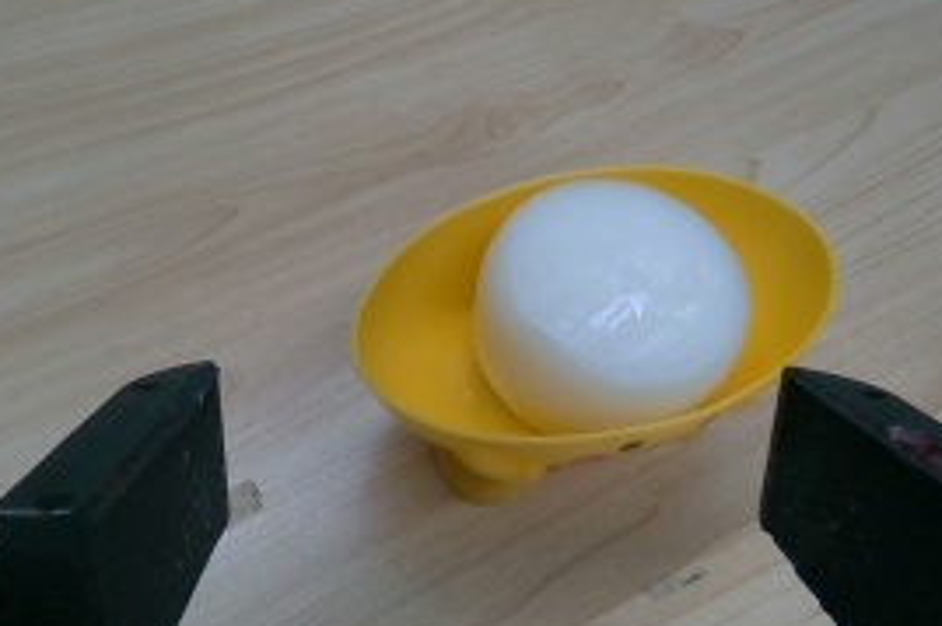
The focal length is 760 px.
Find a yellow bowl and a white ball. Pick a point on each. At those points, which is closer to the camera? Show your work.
Yellow bowl: at (411, 326), depth ≈ 20.0 cm
White ball: at (614, 295), depth ≈ 17.4 cm
Depths: 17.4 < 20.0
Closer: white ball
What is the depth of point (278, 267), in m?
0.253
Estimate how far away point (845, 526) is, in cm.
8.4
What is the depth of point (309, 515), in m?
0.212
